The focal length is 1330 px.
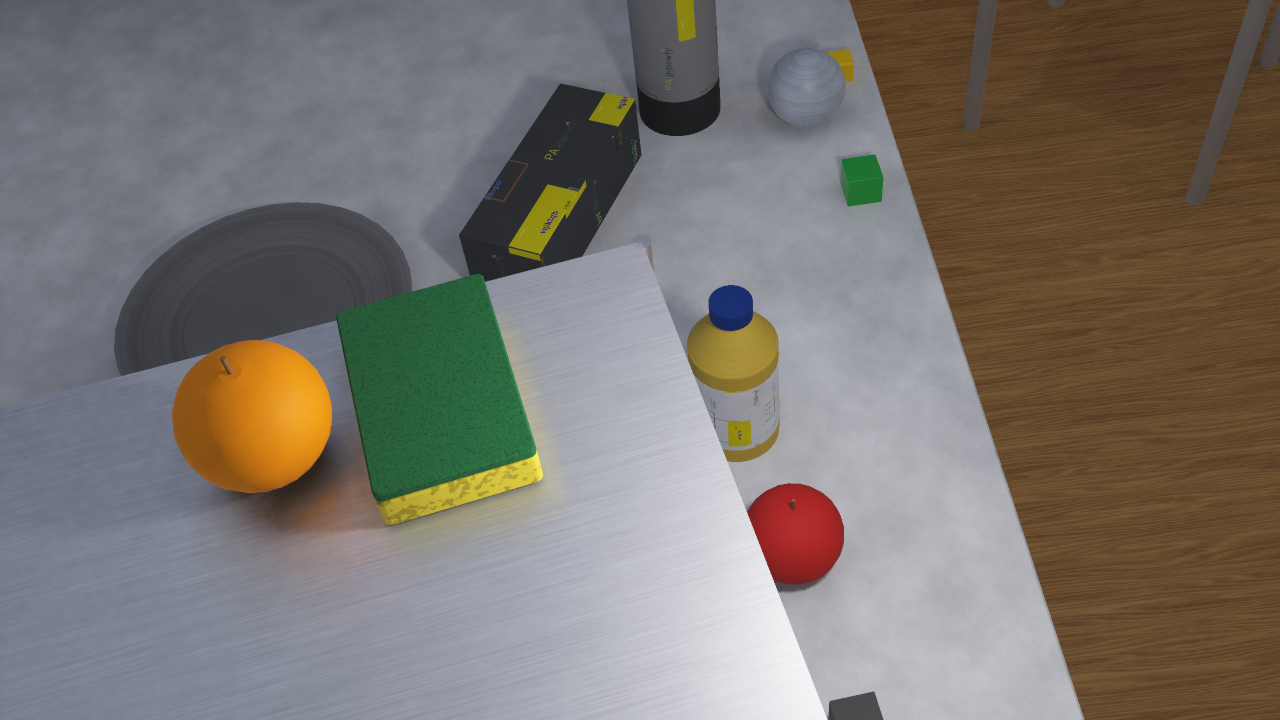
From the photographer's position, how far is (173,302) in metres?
1.126

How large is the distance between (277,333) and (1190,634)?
1185 mm

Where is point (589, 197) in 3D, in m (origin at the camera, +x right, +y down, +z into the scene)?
(-0.042, -0.136, 1.111)

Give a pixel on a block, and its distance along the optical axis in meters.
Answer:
(861, 180), 1.118 meters

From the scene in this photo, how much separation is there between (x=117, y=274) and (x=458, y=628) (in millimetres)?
737

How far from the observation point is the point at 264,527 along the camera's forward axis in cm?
60.6

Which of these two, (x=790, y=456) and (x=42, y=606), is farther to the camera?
(x=790, y=456)

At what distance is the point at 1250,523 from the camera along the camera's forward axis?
173.9 cm

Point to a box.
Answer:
(555, 185)

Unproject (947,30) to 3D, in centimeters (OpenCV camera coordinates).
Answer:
(56.2, -60.2, 242.2)

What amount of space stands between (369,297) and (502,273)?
11.9 cm

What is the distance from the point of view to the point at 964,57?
237.1cm

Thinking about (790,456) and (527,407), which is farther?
(790,456)

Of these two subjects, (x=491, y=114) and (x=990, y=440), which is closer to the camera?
(x=990, y=440)

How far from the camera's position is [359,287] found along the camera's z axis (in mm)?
1122

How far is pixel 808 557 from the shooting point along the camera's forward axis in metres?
0.875

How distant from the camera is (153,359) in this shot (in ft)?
3.556

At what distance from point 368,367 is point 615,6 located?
0.813 metres

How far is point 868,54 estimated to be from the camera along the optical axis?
2399 mm
